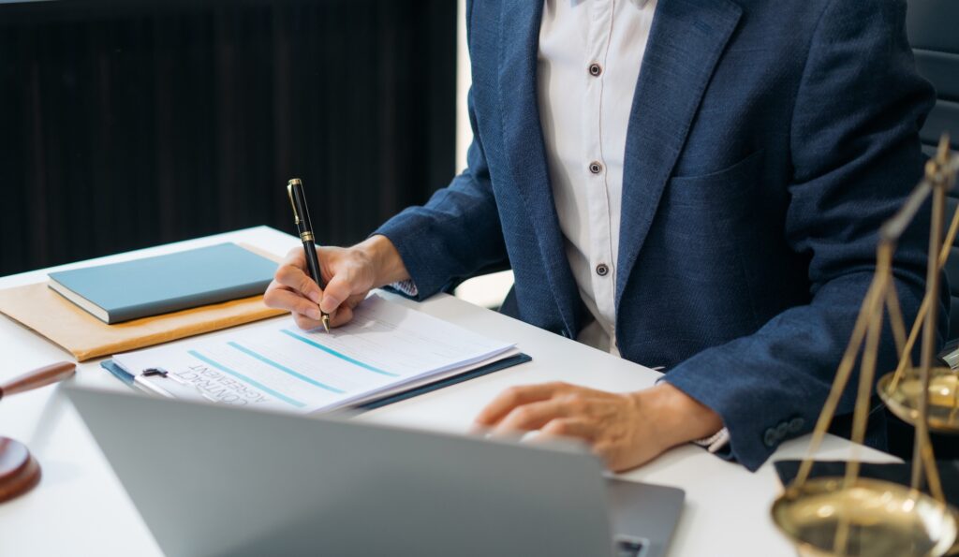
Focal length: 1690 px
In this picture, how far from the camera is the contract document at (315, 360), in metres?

1.301 metres

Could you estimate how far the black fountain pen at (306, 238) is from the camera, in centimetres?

140.3 centimetres

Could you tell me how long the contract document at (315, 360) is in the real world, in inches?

12.0 inches

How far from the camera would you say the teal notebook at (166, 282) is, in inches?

57.5 inches

